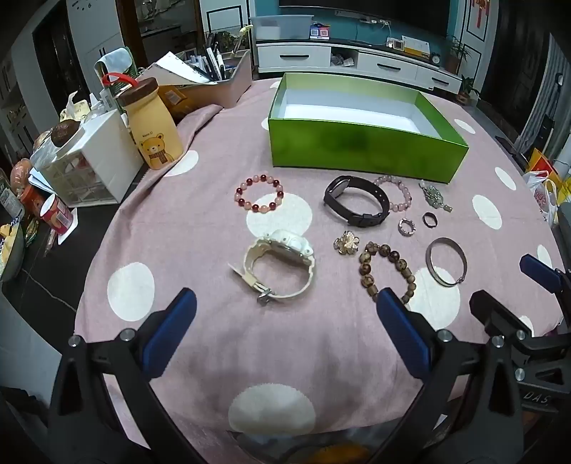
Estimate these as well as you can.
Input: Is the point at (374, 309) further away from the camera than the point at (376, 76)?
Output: no
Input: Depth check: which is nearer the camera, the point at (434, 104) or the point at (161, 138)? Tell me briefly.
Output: It looks like the point at (161, 138) is nearer.
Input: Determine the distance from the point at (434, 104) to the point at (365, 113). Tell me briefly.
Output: I'd say 32.3 centimeters.
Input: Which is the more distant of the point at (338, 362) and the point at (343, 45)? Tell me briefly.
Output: It's the point at (343, 45).
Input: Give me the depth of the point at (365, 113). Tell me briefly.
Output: It's roughly 37.2 centimeters from the lens.
